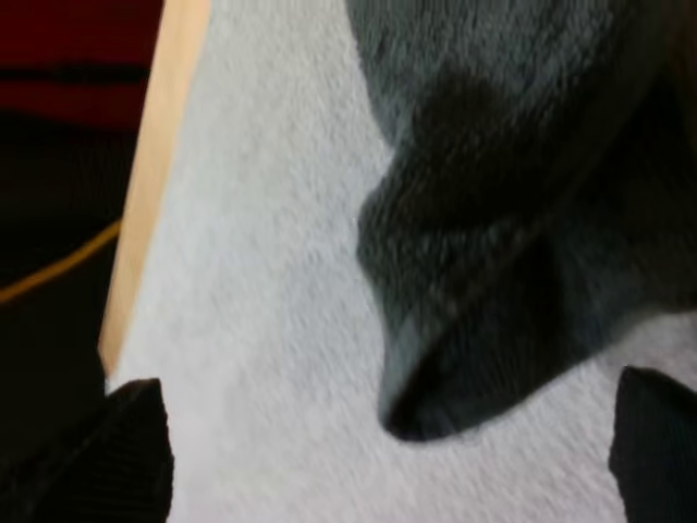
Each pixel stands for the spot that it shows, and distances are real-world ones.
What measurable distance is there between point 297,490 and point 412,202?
267 mm

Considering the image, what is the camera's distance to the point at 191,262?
42.3 centimetres

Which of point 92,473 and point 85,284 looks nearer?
point 92,473

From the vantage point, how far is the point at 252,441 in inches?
15.91

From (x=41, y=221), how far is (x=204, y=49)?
539mm

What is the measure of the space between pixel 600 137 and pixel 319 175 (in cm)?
15.5

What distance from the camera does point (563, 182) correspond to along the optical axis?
0.128m

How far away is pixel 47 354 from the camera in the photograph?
73.3cm

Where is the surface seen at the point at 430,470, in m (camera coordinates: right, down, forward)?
(0.027, 0.074, 0.248)

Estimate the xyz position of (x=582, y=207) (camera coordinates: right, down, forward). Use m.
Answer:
(0.048, -0.014, 0.143)

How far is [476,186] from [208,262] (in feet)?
0.951

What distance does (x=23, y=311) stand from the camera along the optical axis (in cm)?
74.7

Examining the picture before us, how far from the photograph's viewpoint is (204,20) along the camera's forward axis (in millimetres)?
326

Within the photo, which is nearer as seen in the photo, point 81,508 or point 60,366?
point 81,508

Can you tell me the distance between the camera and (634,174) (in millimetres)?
136

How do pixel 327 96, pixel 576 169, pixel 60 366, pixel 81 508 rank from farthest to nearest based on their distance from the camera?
pixel 60 366 → pixel 327 96 → pixel 576 169 → pixel 81 508

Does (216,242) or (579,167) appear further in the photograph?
(216,242)

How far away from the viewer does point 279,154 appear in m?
0.292

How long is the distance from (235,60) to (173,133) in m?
0.107

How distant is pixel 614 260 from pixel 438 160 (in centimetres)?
4.6

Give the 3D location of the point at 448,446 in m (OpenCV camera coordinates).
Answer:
(0.032, 0.062, 0.235)

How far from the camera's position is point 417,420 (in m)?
0.153

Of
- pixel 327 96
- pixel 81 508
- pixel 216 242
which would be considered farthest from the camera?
pixel 216 242
